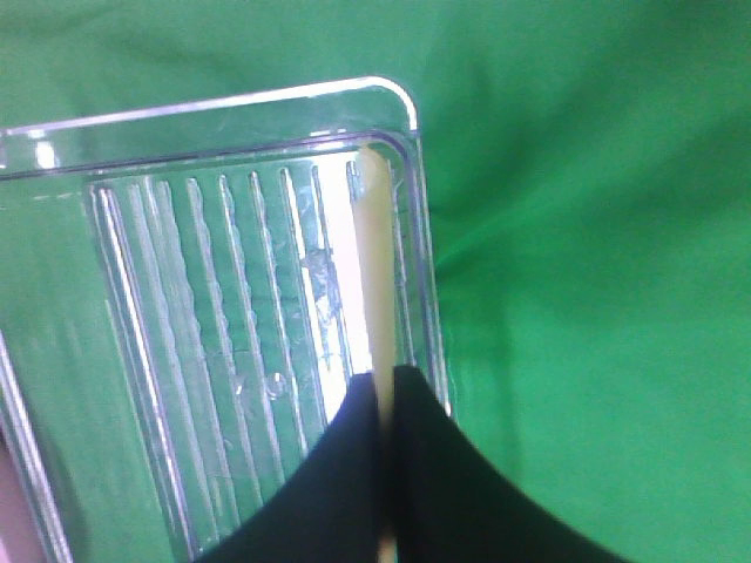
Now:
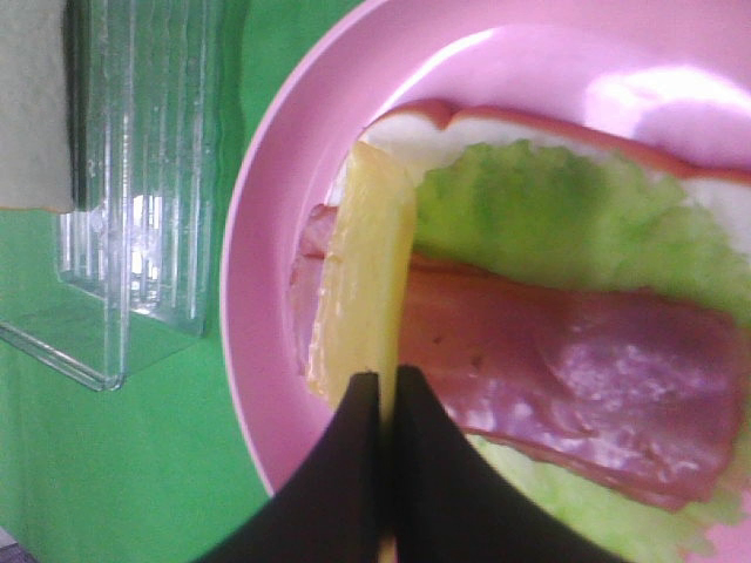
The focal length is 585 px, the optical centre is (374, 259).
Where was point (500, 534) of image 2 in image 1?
on the gripper
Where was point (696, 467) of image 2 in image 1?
out of view
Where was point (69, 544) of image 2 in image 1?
out of view
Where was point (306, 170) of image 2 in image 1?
out of view
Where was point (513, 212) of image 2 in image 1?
out of view
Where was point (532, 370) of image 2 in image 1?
out of view
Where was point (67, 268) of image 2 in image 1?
out of view
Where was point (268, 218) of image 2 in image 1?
out of view
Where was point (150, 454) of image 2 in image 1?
out of view
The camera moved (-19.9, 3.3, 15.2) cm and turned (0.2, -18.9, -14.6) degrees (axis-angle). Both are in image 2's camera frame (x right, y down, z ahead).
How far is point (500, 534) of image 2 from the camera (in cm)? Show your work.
In image 1: it moves with the camera, so can't triangulate
Depth ≈ 6.5 cm
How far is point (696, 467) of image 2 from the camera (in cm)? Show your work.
In image 1: out of view, so can't triangulate
Depth ≈ 13.2 cm
